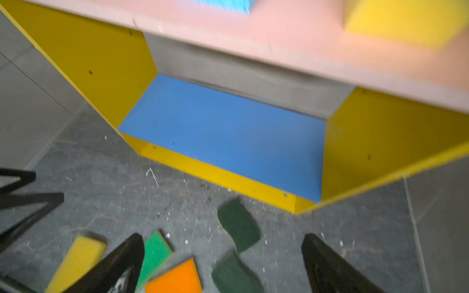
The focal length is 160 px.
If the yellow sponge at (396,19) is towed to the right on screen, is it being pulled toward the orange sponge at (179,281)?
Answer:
no
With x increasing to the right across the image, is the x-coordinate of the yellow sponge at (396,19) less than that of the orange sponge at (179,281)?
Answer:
no
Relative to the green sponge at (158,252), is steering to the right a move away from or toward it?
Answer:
away from
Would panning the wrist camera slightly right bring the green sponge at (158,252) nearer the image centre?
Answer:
no
